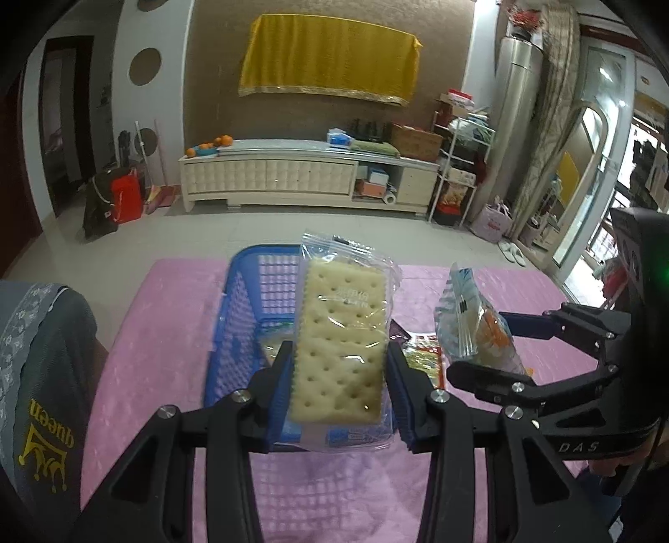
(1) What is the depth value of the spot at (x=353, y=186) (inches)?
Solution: 60
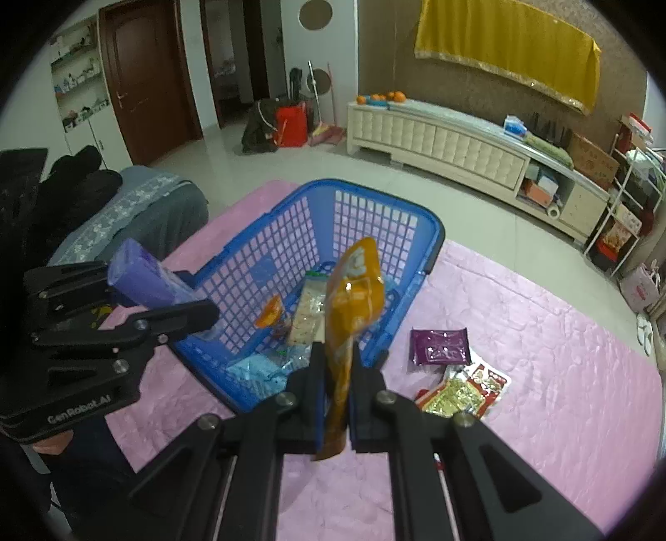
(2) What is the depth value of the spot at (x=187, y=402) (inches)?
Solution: 10
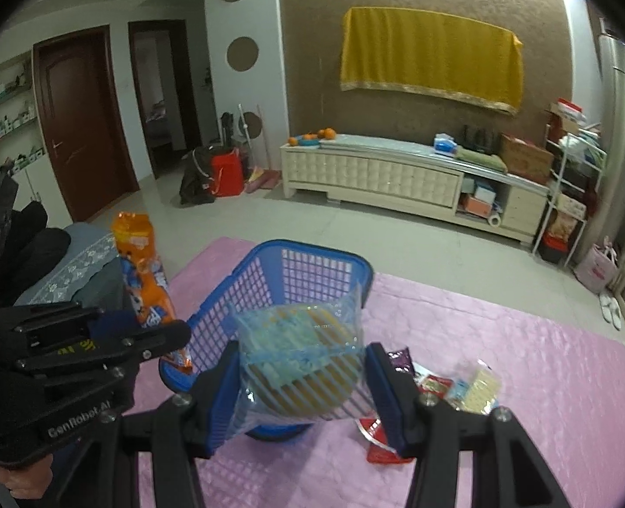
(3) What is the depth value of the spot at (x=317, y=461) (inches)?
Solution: 10
